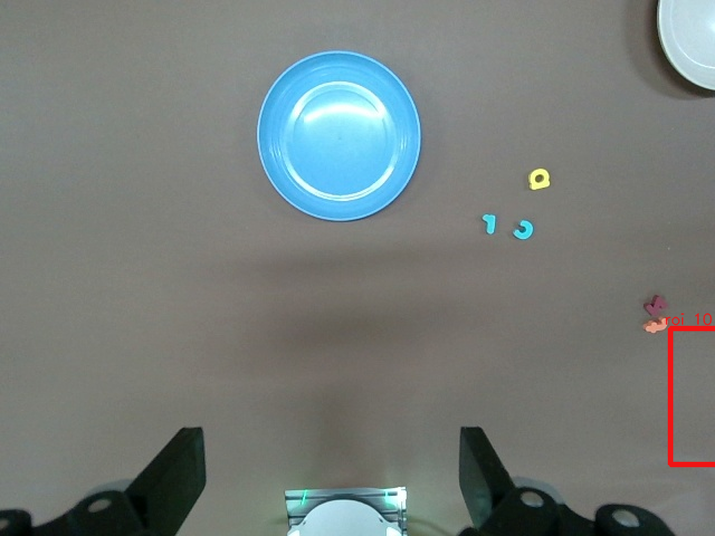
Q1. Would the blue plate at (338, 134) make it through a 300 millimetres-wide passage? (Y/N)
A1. Y

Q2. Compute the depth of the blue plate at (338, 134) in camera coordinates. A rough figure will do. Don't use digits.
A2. five hundred thirty-nine millimetres

